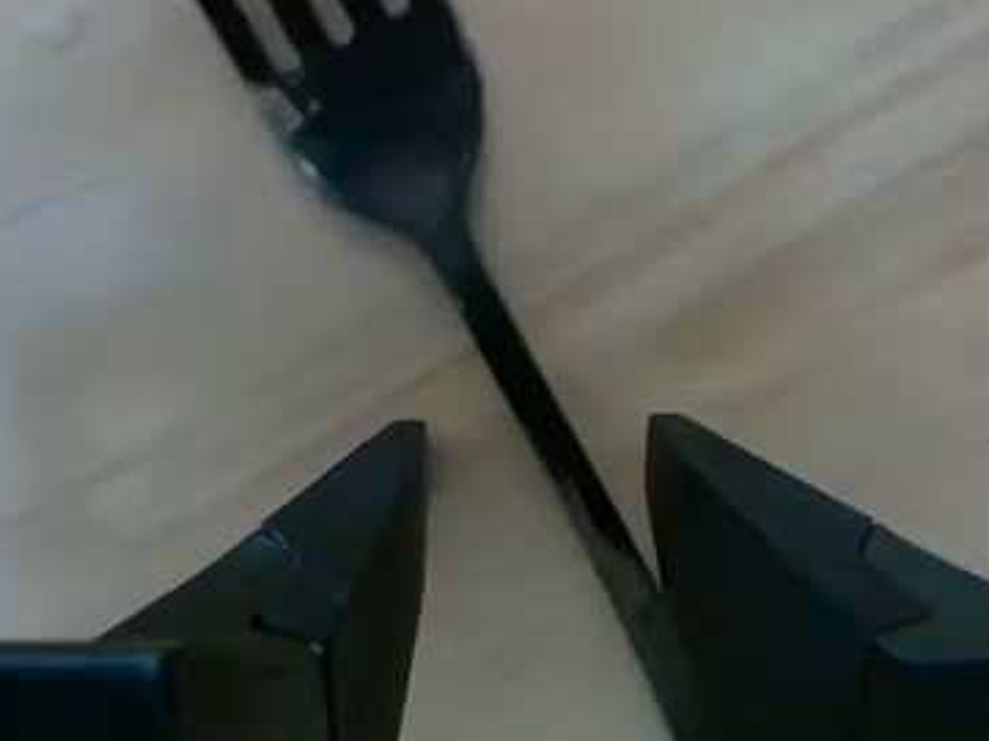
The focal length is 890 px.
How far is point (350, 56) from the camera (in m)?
0.10
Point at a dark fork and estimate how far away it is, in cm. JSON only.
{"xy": [377, 102], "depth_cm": 10.2}
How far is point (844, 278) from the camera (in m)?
0.11
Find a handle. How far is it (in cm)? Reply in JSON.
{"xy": [619, 569], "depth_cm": 11.2}
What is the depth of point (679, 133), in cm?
10.4
